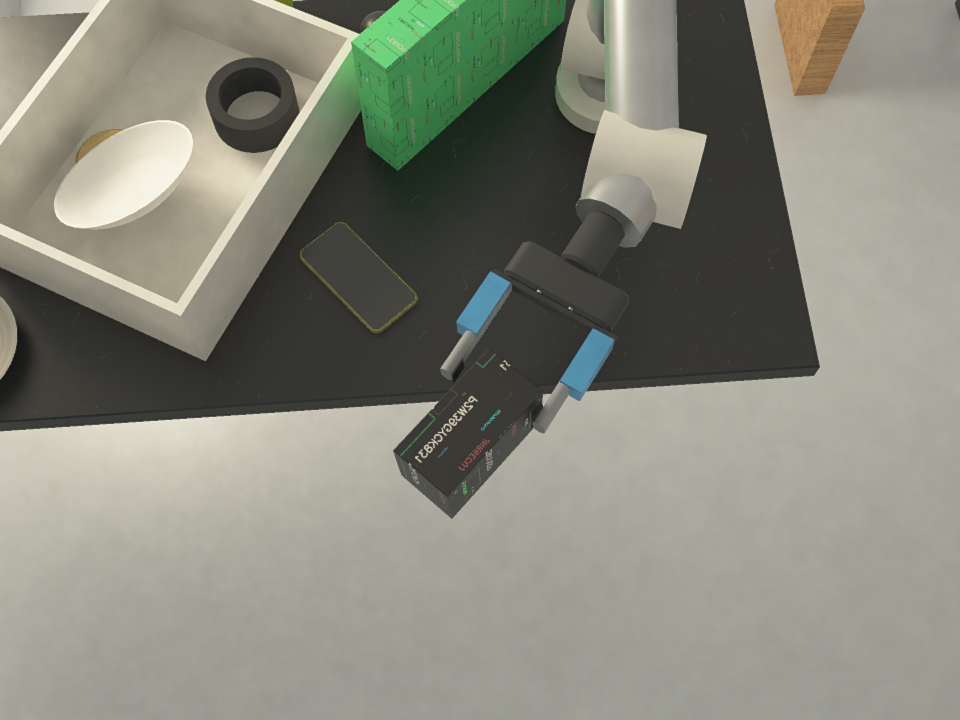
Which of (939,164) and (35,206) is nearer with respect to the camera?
(35,206)

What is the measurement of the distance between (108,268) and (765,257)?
2.532 ft

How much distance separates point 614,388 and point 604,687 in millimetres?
848

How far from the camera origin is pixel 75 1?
2553mm

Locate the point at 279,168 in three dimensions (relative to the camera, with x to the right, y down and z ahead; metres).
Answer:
(-0.222, -0.212, 1.274)

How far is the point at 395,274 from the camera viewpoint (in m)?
1.34

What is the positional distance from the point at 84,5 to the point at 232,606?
1397 mm

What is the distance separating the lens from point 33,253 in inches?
48.66

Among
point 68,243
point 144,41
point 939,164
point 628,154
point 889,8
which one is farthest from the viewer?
point 889,8

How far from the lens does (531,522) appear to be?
209.1cm

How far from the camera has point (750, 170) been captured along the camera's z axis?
4.608ft

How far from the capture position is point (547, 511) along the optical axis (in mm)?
2099

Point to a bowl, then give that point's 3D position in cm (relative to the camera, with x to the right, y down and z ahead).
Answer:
(125, 176), at (-41.6, -21.5, 134.8)

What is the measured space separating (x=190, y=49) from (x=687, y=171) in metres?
0.72

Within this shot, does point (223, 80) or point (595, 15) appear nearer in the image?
point (595, 15)

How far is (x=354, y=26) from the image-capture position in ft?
4.88

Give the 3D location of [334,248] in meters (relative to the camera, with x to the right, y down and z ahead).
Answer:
(-0.171, -0.131, 1.350)

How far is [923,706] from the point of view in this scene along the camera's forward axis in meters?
1.97
